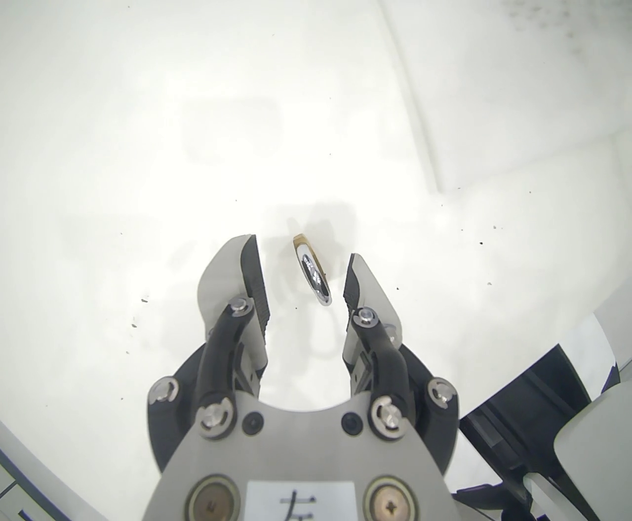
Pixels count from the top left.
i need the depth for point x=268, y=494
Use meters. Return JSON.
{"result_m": 0.048}
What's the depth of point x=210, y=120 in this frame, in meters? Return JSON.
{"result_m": 0.160}
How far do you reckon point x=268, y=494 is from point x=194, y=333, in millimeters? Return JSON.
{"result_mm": 159}
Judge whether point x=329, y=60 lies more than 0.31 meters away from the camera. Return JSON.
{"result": false}
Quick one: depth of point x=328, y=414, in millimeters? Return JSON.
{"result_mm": 62}
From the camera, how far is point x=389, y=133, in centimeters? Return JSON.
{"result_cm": 16.2}
